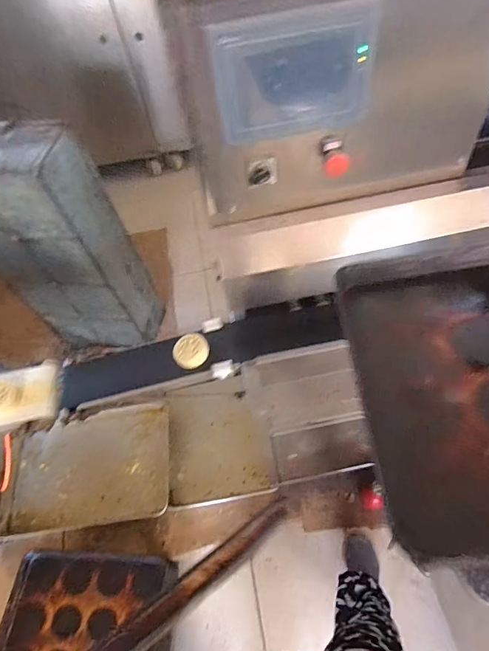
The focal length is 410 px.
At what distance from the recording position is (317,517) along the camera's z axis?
1272mm

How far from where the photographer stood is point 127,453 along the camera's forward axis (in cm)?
147.1

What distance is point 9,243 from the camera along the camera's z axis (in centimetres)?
136.7

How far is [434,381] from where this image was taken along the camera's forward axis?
437 mm

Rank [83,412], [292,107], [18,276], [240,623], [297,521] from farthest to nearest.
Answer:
1. [18,276]
2. [297,521]
3. [240,623]
4. [83,412]
5. [292,107]

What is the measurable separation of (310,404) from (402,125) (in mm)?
565

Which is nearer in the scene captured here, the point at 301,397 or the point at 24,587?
the point at 301,397

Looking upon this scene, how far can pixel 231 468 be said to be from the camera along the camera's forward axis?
1.407 meters

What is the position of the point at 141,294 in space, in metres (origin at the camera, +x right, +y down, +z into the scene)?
(-0.390, -0.102, 1.625)

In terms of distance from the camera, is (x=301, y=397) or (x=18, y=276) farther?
(x=18, y=276)

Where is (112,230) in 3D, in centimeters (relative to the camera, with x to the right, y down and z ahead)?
(-43.1, -30.0, 142.9)

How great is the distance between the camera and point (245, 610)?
3.753 ft

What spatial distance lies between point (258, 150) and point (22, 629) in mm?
1225

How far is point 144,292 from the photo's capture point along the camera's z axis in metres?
1.647

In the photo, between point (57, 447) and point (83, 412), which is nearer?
point (83, 412)

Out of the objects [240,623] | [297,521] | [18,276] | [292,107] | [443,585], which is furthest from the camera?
[18,276]

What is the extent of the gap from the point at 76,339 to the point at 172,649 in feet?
3.968

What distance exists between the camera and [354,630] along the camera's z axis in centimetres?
73.4

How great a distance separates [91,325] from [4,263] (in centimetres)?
37.1

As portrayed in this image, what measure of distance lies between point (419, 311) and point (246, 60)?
0.405 metres

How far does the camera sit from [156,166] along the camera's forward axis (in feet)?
8.179

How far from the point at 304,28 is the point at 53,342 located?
5.272 feet

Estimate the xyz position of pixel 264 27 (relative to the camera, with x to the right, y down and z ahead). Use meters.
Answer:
(0.029, -0.375, 0.562)
